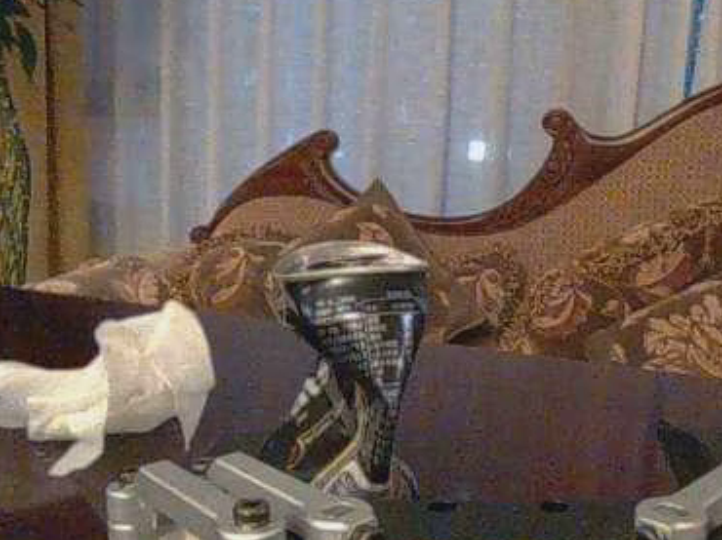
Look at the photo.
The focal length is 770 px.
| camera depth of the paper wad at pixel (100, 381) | 0.36m. |
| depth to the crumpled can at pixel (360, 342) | 0.25m. |
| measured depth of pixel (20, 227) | 2.24m. |
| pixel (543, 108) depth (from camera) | 2.29m. |
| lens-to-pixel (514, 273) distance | 1.59m. |
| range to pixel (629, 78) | 2.17m. |
